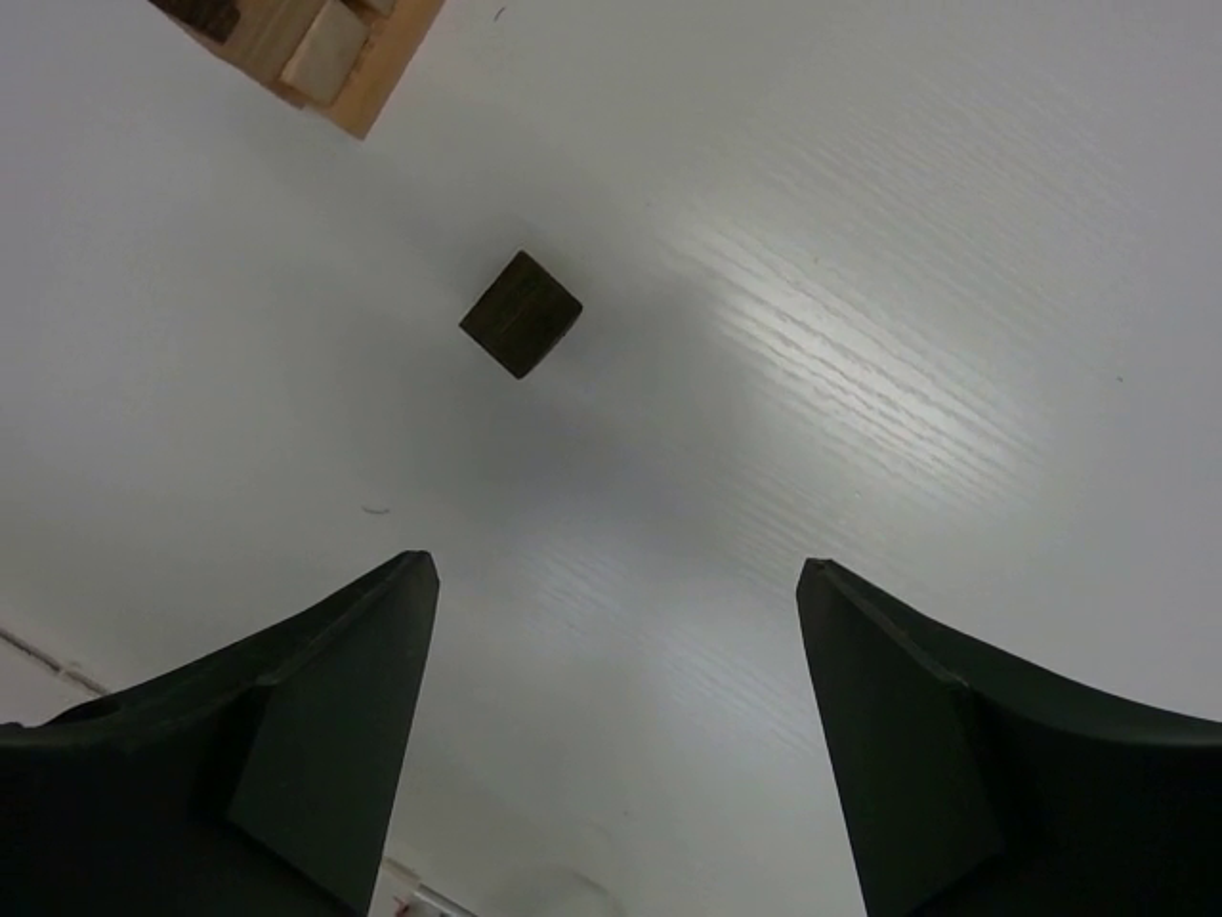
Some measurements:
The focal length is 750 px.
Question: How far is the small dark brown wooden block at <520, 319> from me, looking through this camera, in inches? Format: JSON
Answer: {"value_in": 10.4}

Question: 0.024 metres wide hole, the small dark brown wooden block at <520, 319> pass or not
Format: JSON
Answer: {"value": false}

